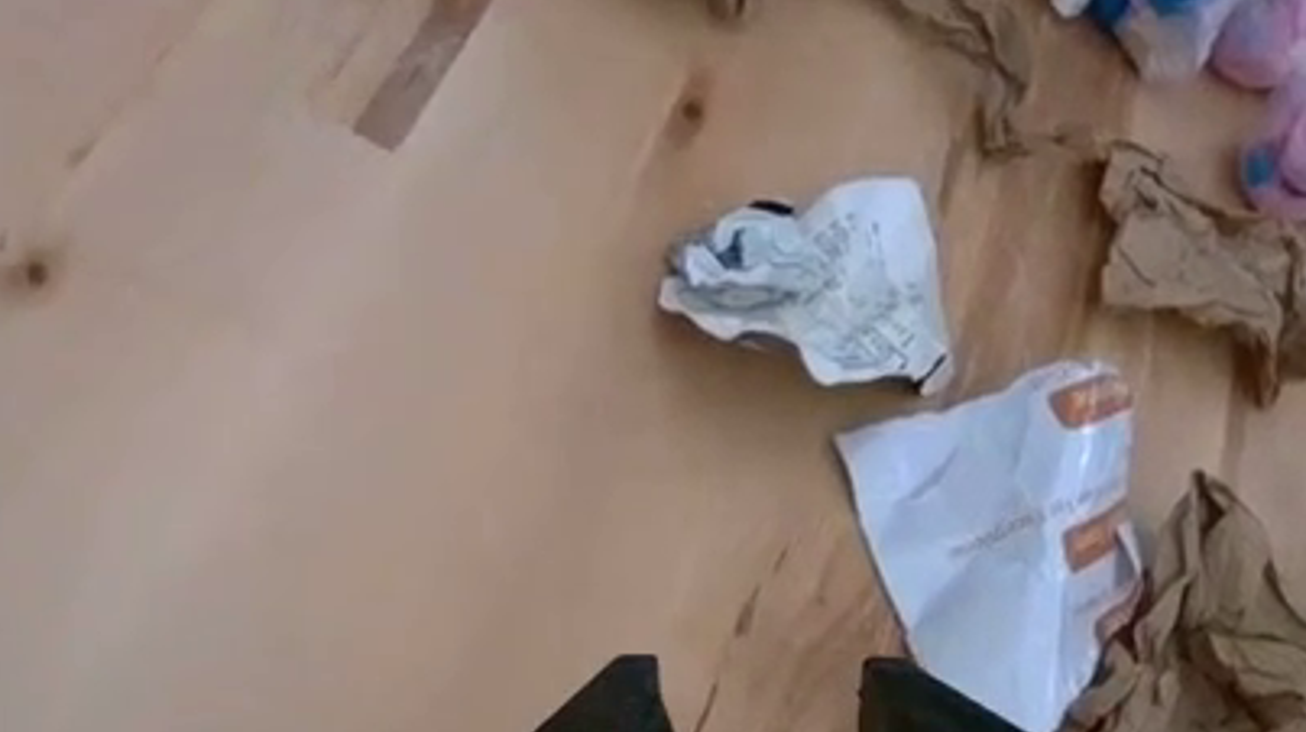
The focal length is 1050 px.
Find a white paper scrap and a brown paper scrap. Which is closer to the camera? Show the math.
White paper scrap: pixel (983, 477), depth ≈ 23.5 cm
Brown paper scrap: pixel (1207, 263), depth ≈ 29.0 cm
Comparison: 23.5 < 29.0
Answer: white paper scrap
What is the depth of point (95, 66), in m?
0.192
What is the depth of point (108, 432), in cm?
17.4
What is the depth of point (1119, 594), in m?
0.239
